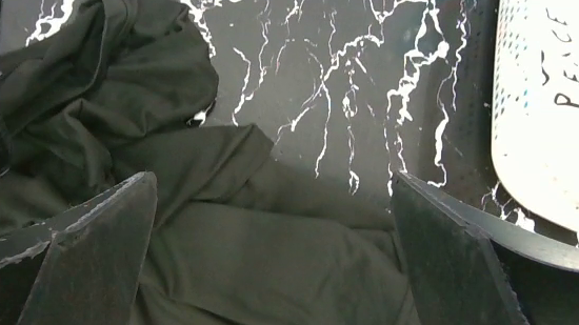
(1) Is the gap between the fingertips and the white basket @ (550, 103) smaller than 20in? Answer yes or no.
Solution: yes
(2) How far must I push the gripper forward so the fingertips line up with the dark cloth @ (272, 278)? Reply in plain English.
Solution: In the gripper's forward direction, the gap from the tips to the dark cloth @ (272, 278) measures 1.0in.
